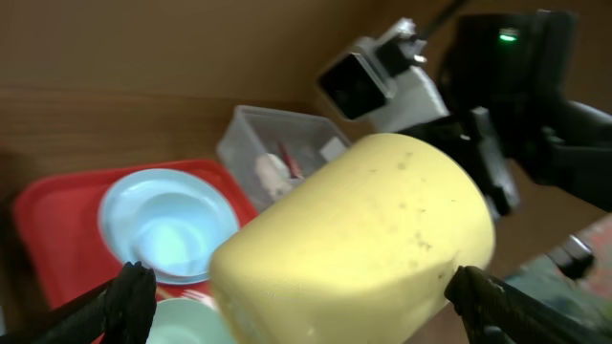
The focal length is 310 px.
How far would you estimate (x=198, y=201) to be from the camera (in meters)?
0.47

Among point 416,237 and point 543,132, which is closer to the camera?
point 416,237

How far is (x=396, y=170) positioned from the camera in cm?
10.1

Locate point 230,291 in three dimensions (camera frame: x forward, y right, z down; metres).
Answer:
(0.081, -0.020, 0.031)

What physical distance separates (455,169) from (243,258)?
7.4 cm

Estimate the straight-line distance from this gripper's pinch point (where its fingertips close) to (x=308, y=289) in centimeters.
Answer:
1.7

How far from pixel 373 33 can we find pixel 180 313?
829mm

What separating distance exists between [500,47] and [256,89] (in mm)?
659

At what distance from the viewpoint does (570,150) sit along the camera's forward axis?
0.20m

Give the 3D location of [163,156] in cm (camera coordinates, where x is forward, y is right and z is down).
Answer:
(50.8, -23.4, -2.8)

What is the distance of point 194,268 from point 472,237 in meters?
0.38

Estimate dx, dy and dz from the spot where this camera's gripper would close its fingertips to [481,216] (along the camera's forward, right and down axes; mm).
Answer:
(7, 59, -19)

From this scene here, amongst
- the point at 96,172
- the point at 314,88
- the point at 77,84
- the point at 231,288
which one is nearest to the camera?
the point at 231,288

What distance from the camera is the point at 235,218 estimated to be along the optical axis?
0.48 meters

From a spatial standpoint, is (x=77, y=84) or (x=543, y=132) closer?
(x=543, y=132)

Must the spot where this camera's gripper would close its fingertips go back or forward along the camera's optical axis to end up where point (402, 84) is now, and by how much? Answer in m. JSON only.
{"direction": "forward", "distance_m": 0.093}

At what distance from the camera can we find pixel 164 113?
1.898 feet

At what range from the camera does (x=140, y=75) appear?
54.9 centimetres

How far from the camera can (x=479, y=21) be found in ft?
0.67

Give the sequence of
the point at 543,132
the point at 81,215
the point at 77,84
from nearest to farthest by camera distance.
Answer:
the point at 543,132
the point at 81,215
the point at 77,84

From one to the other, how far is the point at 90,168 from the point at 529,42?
0.49 m

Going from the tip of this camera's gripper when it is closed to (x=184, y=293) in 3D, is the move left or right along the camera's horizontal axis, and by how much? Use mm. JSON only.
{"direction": "left", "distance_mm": 147}

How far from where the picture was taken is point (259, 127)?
62.2cm

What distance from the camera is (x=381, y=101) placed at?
196mm

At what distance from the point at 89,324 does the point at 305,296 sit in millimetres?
48

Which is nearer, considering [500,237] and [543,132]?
[543,132]

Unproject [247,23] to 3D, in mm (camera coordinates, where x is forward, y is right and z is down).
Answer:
(610, -117, -296)
